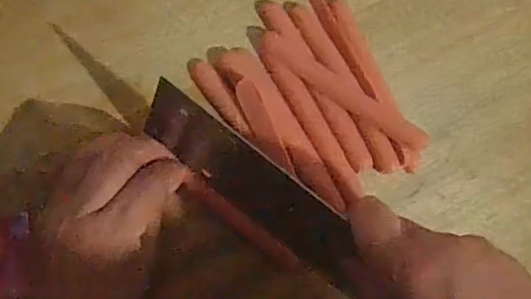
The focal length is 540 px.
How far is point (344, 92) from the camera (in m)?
0.36
